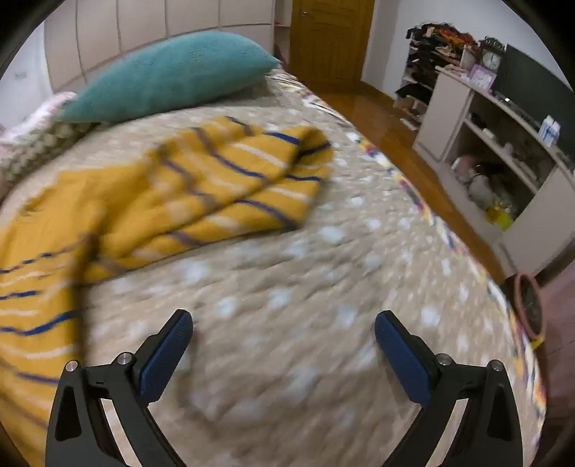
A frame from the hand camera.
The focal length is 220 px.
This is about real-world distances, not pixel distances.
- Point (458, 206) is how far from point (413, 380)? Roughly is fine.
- Approx. 1348 mm.
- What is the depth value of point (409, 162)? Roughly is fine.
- Approx. 1150 mm.
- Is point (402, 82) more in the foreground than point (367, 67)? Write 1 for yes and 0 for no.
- 1
